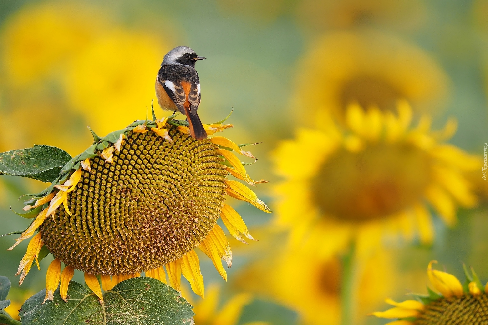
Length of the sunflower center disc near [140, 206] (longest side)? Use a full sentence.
Along its longest axis, the sunflower center disc near [140, 206] measures 23 cm.
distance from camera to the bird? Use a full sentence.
Seen from the camera, the bird lies at a depth of 95 cm.
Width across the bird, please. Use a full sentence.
The span of the bird from edge to edge is 6 cm.
